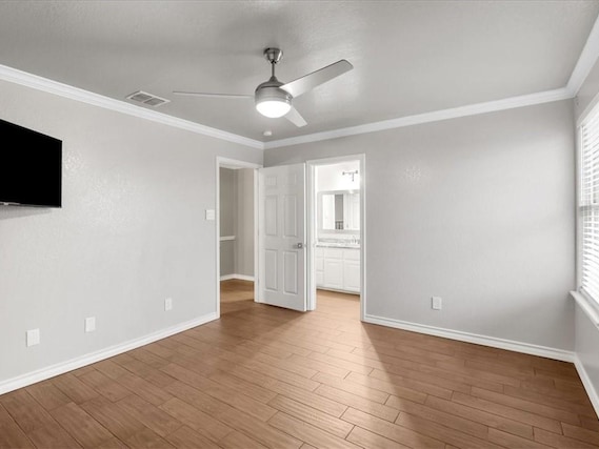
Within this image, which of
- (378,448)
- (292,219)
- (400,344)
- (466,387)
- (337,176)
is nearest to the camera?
(378,448)

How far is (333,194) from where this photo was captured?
620cm

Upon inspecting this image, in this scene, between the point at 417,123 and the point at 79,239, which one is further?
the point at 417,123

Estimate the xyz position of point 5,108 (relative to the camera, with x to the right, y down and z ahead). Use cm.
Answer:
(-225, -89, 243)

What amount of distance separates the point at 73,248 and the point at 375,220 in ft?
10.6

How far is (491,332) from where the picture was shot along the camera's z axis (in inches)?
137

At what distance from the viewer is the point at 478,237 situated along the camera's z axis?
139 inches

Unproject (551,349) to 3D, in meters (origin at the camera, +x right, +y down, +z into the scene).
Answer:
(2.37, 1.18, 3.21)

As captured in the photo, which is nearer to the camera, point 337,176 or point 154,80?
point 154,80

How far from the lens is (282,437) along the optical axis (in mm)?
1997

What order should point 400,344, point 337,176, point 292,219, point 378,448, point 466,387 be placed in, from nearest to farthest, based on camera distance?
point 378,448, point 466,387, point 400,344, point 292,219, point 337,176

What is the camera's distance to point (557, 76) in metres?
2.80

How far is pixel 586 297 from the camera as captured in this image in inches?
109

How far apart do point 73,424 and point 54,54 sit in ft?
8.27

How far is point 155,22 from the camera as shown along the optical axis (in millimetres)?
1925

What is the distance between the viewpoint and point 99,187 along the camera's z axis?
3.04m

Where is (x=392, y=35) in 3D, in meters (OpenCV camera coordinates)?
(0.59, -1.21, 2.12)

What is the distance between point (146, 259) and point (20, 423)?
1.67 m

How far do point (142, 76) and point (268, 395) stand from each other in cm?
271

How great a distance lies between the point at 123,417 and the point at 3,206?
1.81m

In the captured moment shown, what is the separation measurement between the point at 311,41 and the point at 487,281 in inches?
114

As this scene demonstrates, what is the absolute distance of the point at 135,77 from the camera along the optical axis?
2.64 meters

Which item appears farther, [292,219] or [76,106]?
[292,219]
